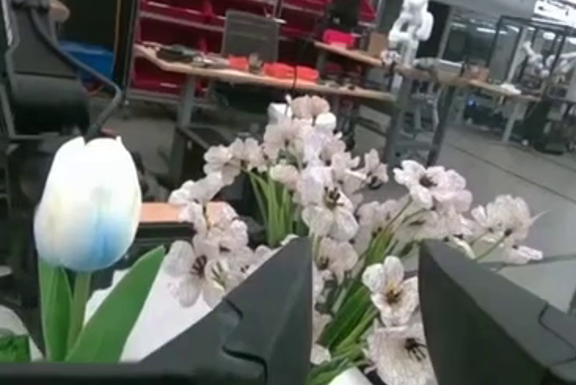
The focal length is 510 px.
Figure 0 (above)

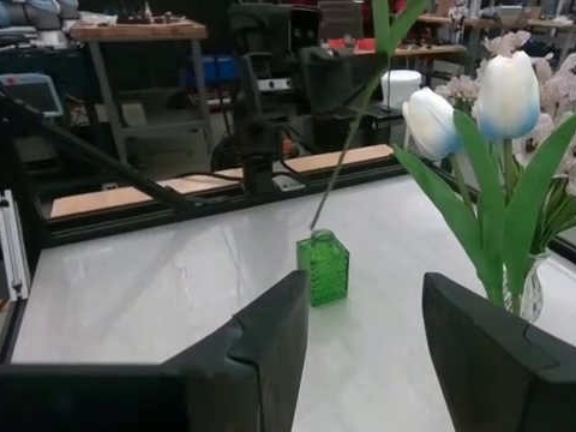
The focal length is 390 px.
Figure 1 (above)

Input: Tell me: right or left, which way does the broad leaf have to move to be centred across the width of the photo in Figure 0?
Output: right
